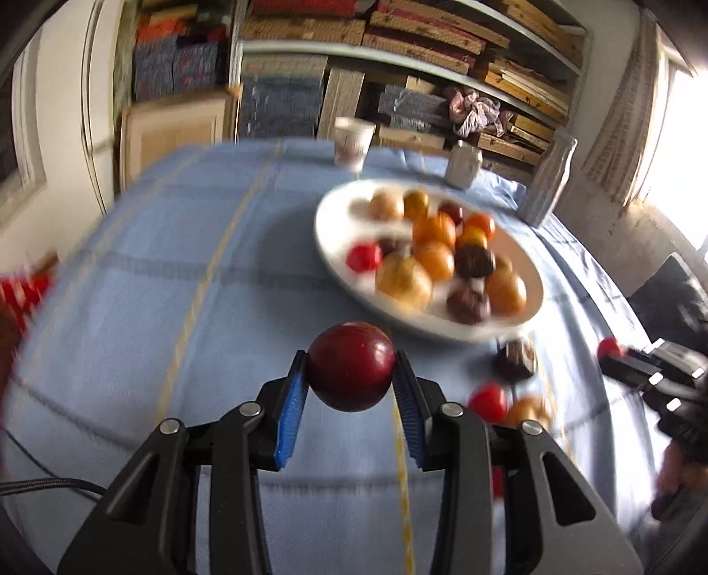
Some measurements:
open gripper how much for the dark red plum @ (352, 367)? Approx. 3.6 centimeters.
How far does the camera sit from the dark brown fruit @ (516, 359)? Approx. 18.6 centimeters.
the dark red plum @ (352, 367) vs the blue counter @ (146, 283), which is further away The blue counter.
